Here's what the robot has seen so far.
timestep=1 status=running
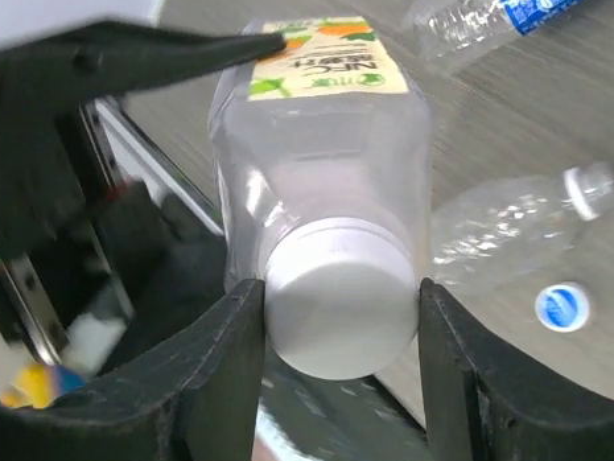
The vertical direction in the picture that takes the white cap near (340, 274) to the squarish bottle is up.
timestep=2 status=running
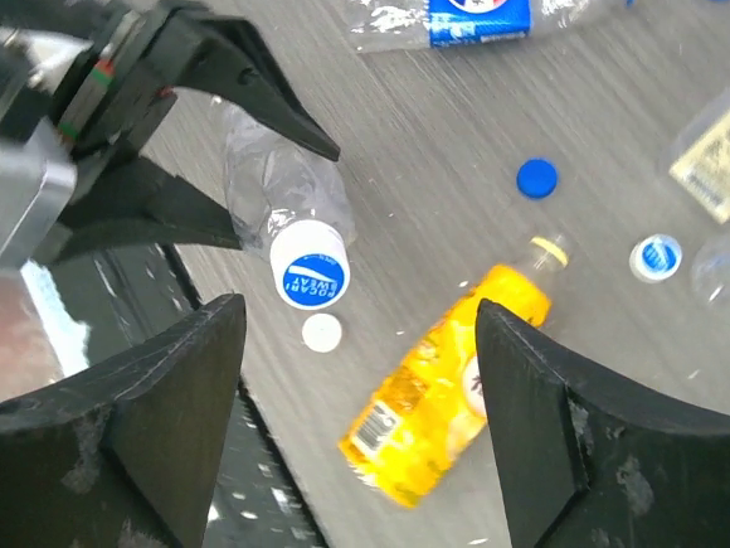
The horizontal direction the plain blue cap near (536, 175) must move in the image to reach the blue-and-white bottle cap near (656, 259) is right.
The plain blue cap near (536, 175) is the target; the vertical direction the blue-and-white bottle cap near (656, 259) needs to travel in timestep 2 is up.
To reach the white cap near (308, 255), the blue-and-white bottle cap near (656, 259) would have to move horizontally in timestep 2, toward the left.
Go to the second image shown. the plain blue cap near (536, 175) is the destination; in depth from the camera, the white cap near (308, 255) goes farther
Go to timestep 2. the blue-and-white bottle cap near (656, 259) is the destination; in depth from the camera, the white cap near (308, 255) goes farther
